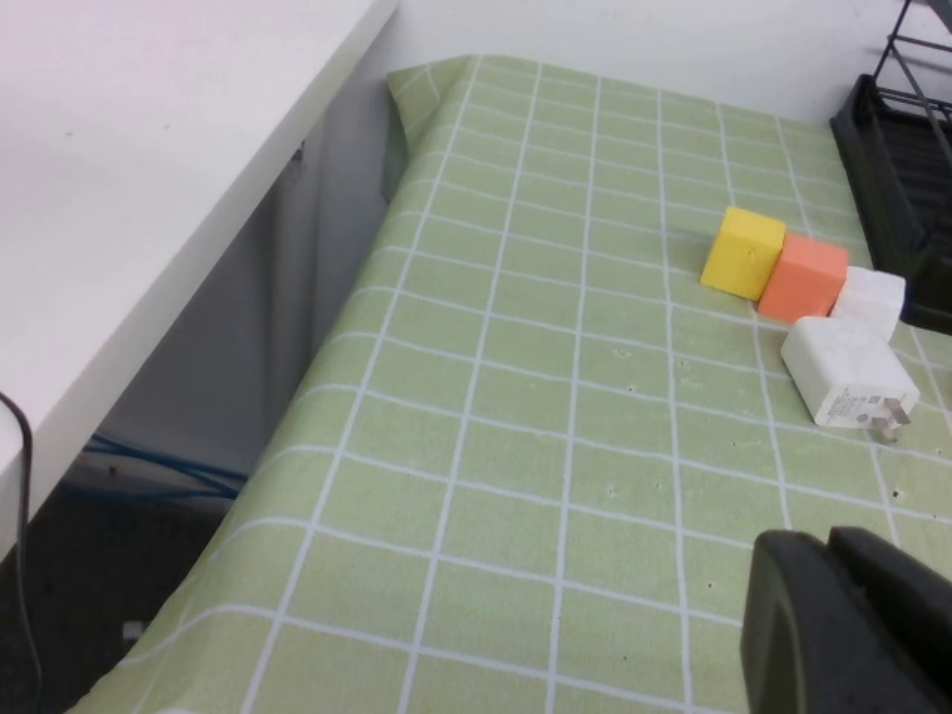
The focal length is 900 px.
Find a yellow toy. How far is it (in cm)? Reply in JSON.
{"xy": [745, 252], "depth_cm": 49.7}
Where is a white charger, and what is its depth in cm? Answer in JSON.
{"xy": [851, 380], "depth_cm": 42.3}
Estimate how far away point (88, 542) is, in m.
1.206
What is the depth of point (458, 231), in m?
0.518
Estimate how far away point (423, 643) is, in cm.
31.2
